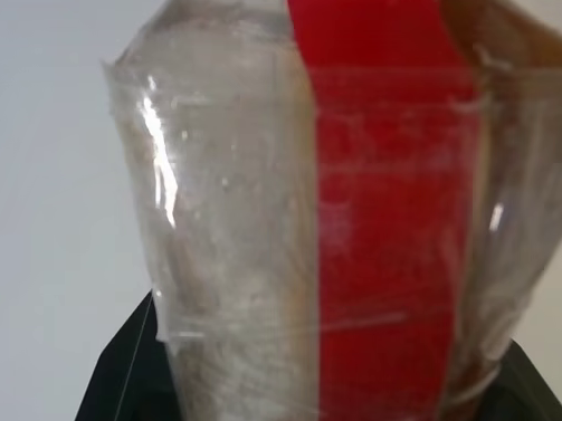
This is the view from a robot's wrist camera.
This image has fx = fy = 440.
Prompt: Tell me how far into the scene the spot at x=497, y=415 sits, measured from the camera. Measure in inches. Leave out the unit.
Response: 2.7

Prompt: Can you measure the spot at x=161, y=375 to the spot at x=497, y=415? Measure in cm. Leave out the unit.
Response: 5.2

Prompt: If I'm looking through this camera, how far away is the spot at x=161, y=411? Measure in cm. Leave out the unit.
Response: 6.1

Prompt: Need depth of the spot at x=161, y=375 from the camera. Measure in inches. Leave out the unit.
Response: 2.5

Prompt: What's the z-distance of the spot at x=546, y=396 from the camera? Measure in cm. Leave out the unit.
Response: 7.1

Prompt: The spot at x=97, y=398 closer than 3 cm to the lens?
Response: No.

